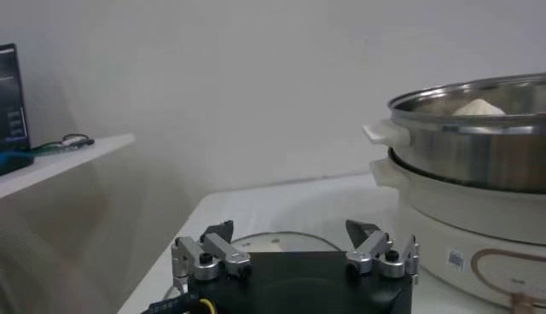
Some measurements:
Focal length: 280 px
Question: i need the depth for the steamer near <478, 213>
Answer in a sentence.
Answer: The z-distance from the camera to the steamer near <478, 213> is 28 cm.

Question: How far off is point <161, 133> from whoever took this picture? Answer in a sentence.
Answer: The camera is separated from point <161, 133> by 75 cm.

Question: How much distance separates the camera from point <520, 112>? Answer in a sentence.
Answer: The depth at point <520, 112> is 43 cm.

